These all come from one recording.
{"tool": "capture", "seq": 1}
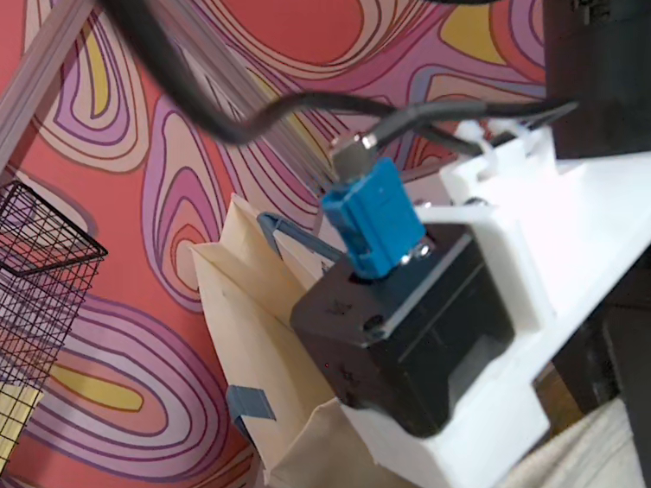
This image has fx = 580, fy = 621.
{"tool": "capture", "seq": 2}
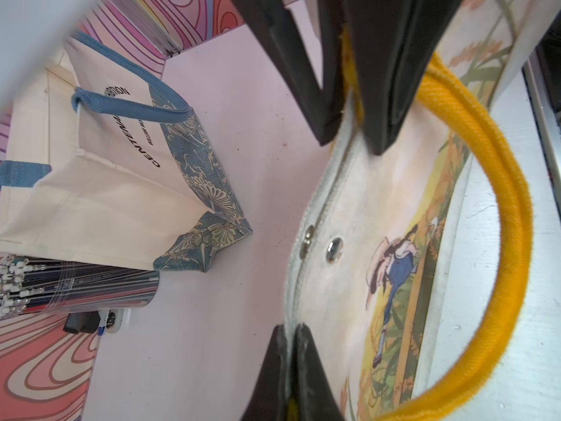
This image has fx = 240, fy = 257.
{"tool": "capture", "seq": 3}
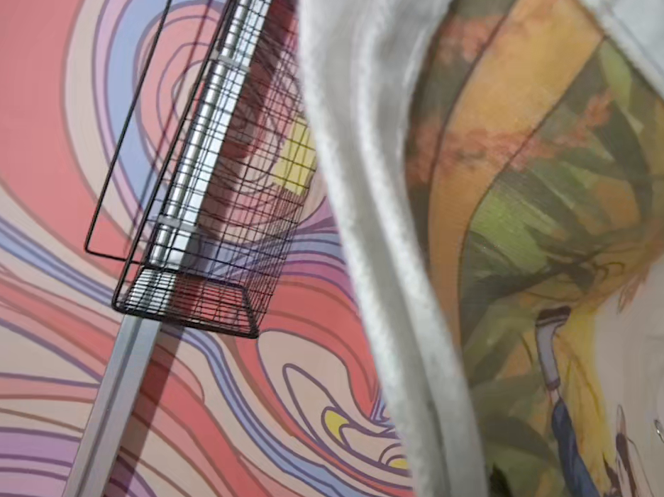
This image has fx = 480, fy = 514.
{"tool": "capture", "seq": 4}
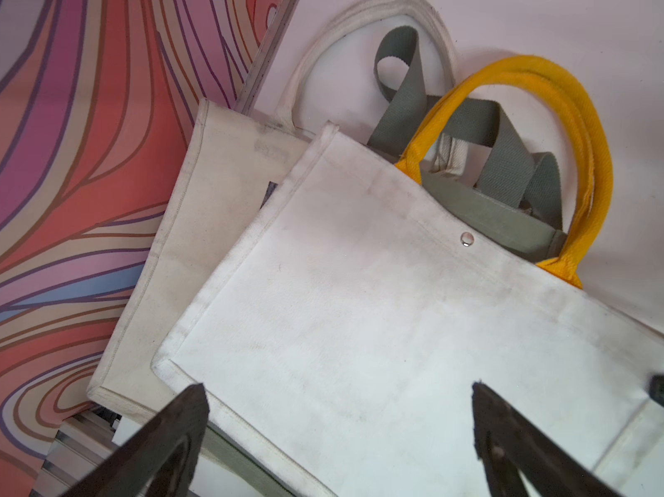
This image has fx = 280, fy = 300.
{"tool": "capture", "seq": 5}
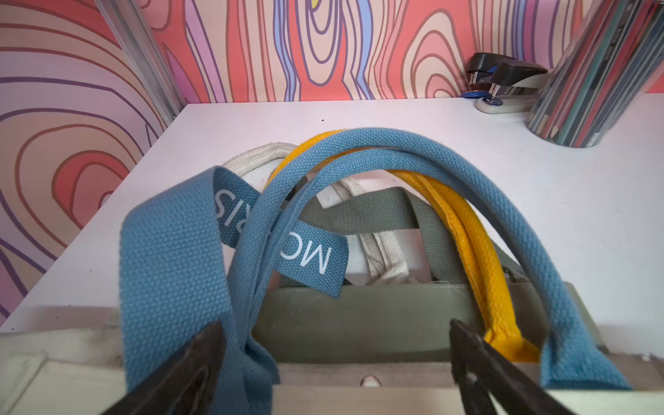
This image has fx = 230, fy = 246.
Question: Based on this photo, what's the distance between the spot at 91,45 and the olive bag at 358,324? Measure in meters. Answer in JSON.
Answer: {"result_m": 0.447}

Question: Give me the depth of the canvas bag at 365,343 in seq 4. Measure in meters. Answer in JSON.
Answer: {"result_m": 0.220}

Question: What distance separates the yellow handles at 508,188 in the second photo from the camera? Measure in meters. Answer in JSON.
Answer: {"result_m": 0.106}

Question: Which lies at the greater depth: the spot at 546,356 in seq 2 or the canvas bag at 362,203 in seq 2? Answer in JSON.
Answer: {"result": "spot at 546,356 in seq 2"}

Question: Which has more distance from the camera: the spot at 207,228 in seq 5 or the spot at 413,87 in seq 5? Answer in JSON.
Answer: {"result": "spot at 413,87 in seq 5"}

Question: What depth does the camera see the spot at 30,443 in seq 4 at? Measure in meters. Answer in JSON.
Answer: {"result_m": 0.284}

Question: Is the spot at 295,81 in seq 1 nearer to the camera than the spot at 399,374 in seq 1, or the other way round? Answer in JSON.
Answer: {"result": "spot at 399,374 in seq 1"}

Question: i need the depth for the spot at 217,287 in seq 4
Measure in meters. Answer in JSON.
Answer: {"result_m": 0.223}

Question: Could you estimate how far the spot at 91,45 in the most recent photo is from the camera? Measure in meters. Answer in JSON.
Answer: {"result_m": 0.299}

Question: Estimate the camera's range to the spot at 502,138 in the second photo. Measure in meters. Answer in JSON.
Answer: {"result_m": 0.102}

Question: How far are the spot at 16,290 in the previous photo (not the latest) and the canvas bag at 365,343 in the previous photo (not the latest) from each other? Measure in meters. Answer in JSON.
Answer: {"result_m": 0.284}

